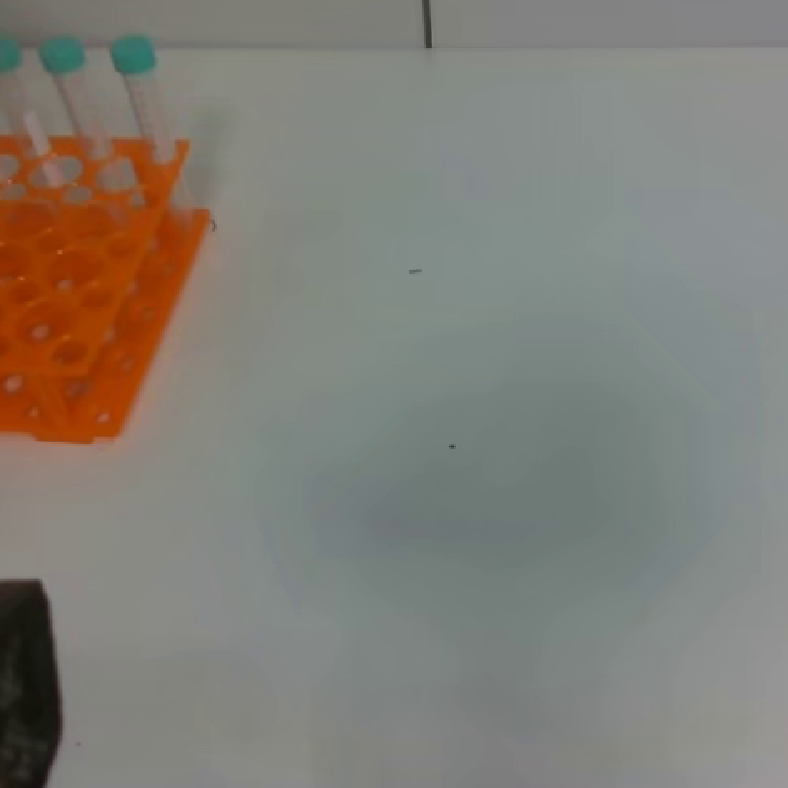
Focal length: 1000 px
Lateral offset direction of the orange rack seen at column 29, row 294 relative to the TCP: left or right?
From what I can see, left.
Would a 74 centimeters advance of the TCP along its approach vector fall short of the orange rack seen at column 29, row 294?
No.
